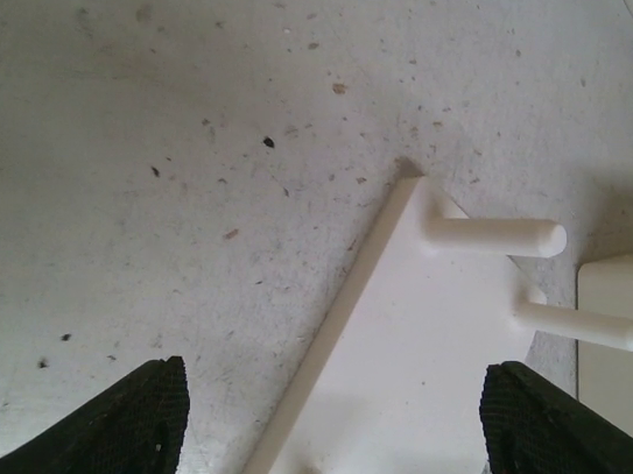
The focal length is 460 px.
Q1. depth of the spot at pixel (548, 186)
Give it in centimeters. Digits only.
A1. 27.4

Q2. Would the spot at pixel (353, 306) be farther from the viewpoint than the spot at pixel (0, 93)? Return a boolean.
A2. True

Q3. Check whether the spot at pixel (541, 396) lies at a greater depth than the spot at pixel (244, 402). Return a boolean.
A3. False

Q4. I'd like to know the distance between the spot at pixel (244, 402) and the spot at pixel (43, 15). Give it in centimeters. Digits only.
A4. 14.7

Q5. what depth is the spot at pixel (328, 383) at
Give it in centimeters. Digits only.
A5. 18.4

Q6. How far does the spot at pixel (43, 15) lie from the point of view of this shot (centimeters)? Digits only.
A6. 13.9

